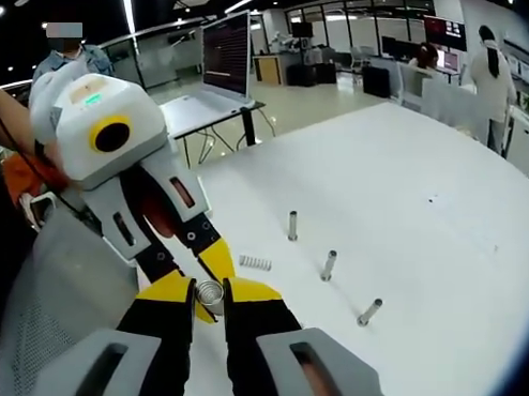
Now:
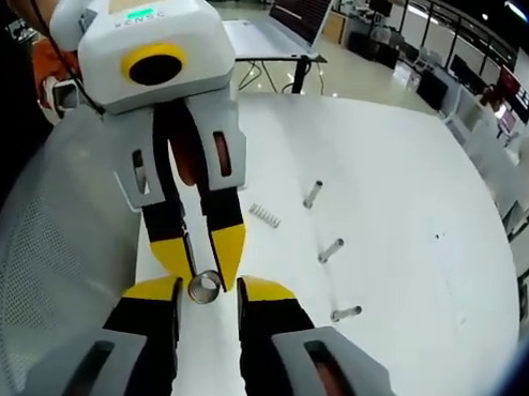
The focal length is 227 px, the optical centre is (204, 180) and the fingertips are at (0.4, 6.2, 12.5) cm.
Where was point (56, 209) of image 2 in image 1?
[56, 306]
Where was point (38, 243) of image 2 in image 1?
[46, 337]
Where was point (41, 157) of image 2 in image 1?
[32, 260]
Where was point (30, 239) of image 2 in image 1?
[38, 335]
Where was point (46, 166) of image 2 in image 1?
[38, 267]
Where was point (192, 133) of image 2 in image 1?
[154, 187]
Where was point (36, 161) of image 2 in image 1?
[28, 264]
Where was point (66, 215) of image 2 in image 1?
[68, 311]
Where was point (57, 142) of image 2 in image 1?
[44, 243]
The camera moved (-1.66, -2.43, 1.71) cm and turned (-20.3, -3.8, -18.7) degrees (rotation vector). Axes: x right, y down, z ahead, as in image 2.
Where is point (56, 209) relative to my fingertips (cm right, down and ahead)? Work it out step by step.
Match in image 1: (56, 306)
Lens distortion: too large to triangulate
Depth by eye ~ 24.2 cm
Right of the camera ~ -18.7 cm
Down from the camera ~ 3.7 cm
From the fingertips = (right, down, depth) - fingertips = (-18.7, 3.7, 24.2) - (0.4, 6.2, 12.5) = (-19.1, -2.5, 11.7) cm
Between the fingers? no
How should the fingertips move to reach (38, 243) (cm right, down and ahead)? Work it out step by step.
Match in image 1: (46, 337)
Lens distortion: too large to triangulate
Depth by eye ~ 21.1 cm
Right of the camera ~ -19.9 cm
Down from the camera ~ 7.6 cm
From the fingertips = (right, down, depth) - fingertips = (-19.9, 7.6, 21.1) - (0.4, 6.2, 12.5) = (-20.3, 1.4, 8.6) cm
Between the fingers? no
